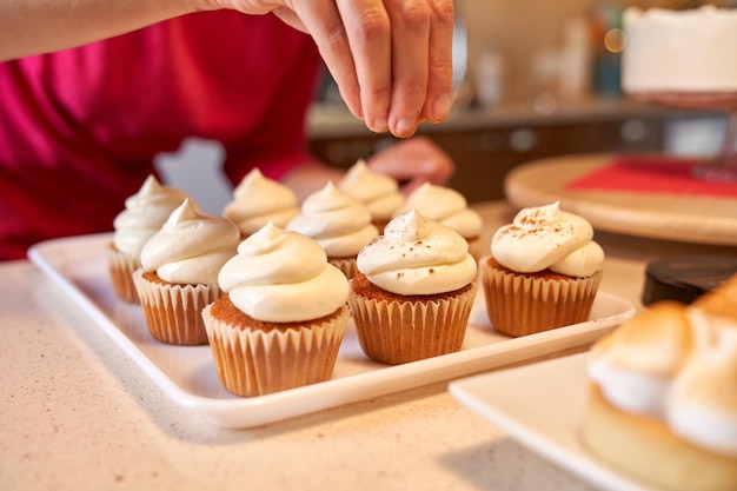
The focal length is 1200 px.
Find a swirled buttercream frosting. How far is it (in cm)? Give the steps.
Position in the image: (283, 278)
Opposite edges: (223, 266), (347, 292)
Size in pixels = √((347 − 223)² + (292 − 266)²) = 127 px
True size ≈ 6.2 cm
Distance = focal length × true size / size in pixels = 1200 × 6.2 / 127 = 58.6 cm
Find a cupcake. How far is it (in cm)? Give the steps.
Position in the image: (277, 314)
Opposite edges: (257, 395), (297, 233)
Size in pixels = √((297 − 257)² + (395 − 233)²) = 167 px
True size ≈ 8.0 cm
Distance = focal length × true size / size in pixels = 1200 × 8.0 / 167 = 57.5 cm
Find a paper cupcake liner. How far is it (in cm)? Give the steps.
Position in the image: (274, 353)
Opposite edges: (213, 359), (339, 347)
Size in pixels = √((339 − 213)² + (359 − 347)²) = 127 px
True size ≈ 6.1 cm
Distance = focal length × true size / size in pixels = 1200 × 6.1 / 127 = 57.6 cm
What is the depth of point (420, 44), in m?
0.607
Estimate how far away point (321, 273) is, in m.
0.592
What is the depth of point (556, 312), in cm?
65.7
